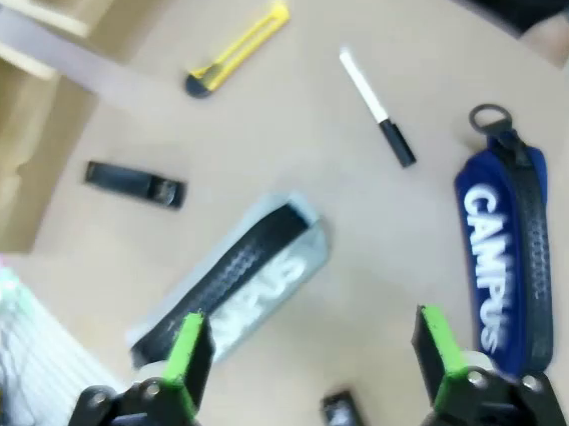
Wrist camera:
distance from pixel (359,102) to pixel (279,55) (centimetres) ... 10
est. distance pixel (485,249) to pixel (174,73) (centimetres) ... 38
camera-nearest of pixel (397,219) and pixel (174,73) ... pixel (397,219)
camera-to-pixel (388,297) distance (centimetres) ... 33
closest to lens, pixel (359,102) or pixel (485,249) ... pixel (485,249)
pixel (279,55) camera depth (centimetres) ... 37
